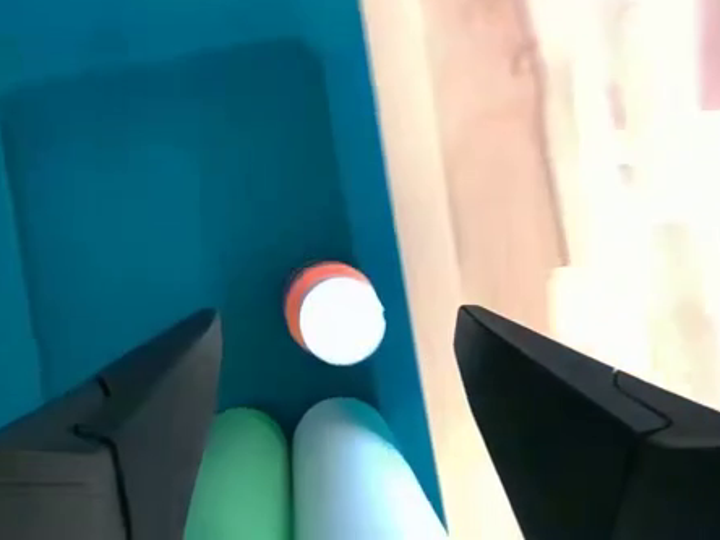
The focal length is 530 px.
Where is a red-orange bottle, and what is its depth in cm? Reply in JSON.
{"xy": [336, 317], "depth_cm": 16.2}
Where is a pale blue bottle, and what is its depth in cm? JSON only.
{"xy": [351, 474], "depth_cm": 17.3}
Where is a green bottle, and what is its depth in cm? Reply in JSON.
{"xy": [247, 474], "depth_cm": 18.8}
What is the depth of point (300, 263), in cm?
26.4
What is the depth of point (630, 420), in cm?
6.2
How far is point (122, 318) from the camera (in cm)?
26.2
